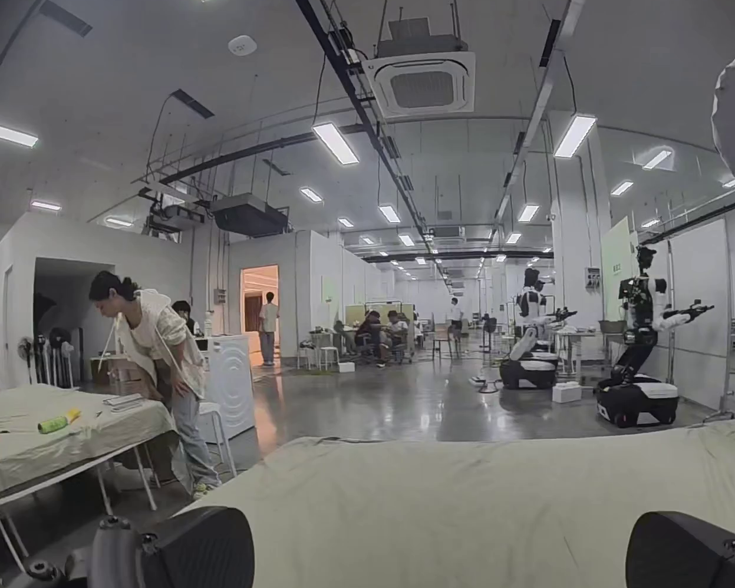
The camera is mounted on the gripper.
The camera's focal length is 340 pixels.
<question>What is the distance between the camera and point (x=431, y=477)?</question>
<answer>2.6 feet.</answer>
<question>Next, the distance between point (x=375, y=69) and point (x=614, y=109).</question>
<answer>17.6 feet.</answer>
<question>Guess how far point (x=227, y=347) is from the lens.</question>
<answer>8.7 feet.</answer>
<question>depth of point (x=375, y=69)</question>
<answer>9.3 feet.</answer>
